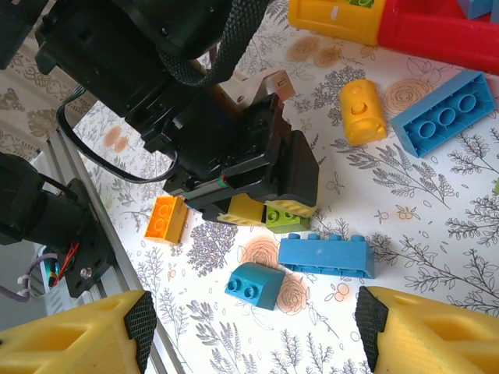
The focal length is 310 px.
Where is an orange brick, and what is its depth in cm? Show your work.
Pixel: (165, 217)
Opposite edges: (151, 214), (184, 225)
Apparent size = √((184 - 151)² + (225 - 214)²) = 35 px
Actual size ≈ 3.9 cm
Depth = focal length × actual size / apparent size = 310 × 3.9 / 35 = 34.5 cm
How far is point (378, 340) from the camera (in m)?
0.08
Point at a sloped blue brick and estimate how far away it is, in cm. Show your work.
Pixel: (253, 284)
Opposite edges: (230, 276), (279, 292)
Apparent size = √((279 - 230)² + (292 - 276)²) = 52 px
Actual size ≈ 4.1 cm
Depth = focal length × actual size / apparent size = 310 × 4.1 / 52 = 24.4 cm
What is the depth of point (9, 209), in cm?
31.5
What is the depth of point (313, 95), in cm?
32.1
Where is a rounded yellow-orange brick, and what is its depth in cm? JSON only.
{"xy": [362, 111], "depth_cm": 24.8}
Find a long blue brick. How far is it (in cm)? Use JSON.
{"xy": [326, 256], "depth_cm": 21.0}
